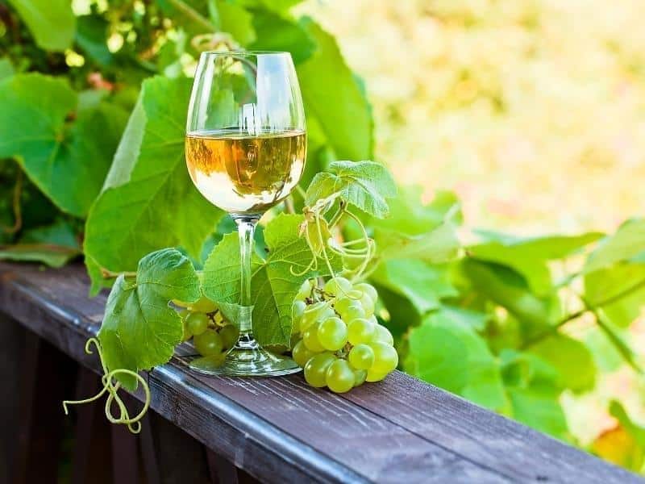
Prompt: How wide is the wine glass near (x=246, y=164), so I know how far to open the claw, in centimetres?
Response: 7.4 centimetres

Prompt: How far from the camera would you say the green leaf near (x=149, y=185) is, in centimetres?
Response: 114.7 centimetres

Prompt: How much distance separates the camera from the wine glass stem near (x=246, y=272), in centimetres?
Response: 96.8 centimetres

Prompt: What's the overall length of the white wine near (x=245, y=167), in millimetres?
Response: 73 millimetres

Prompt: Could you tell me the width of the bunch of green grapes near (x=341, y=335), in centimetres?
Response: 7.2 centimetres

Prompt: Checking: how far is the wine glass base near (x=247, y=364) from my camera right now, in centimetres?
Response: 96.9 centimetres

